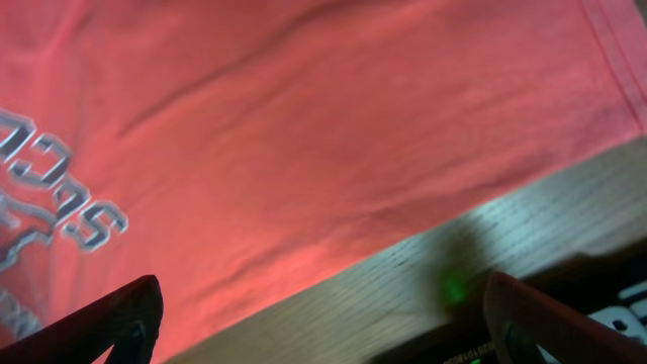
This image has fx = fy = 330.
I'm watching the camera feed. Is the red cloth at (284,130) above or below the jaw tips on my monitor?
above
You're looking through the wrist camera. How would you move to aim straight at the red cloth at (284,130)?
left 24 millimetres, up 13 millimetres
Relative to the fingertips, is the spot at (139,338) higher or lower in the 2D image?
lower
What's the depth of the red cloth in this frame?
209 millimetres
